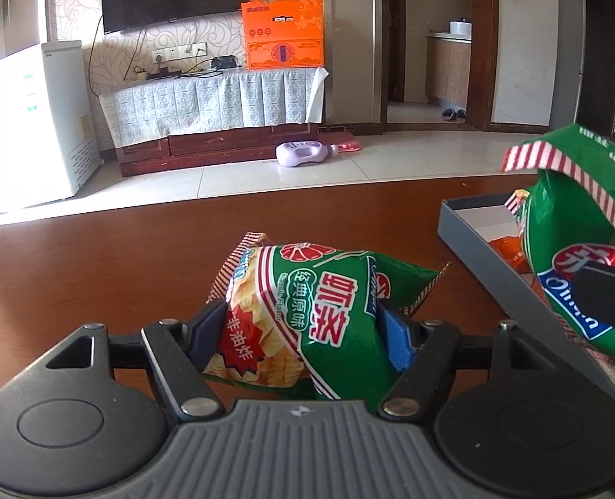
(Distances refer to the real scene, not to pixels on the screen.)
> What's the as-the-crow-flies distance from point (485, 80) to point (175, 119)?
roughly 2.31 m
> What's the as-the-crow-flies distance from point (225, 192) to point (443, 288)?
roughly 1.38 m
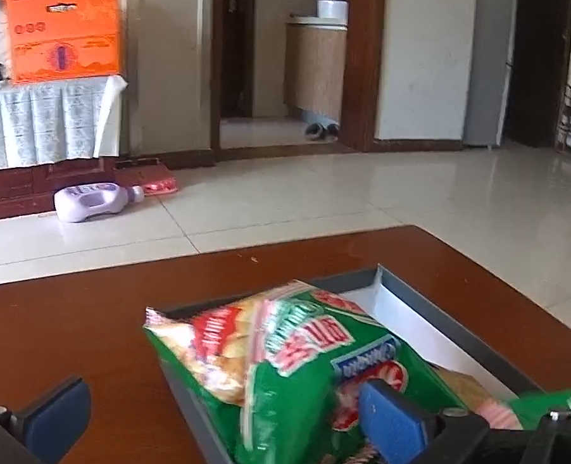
> What's the as-the-crow-flies distance from point (199, 49) to point (566, 234)?
roughly 1.86 m
> What's the as-the-crow-flies distance from point (510, 166) to point (437, 355)?
roughly 3.04 m
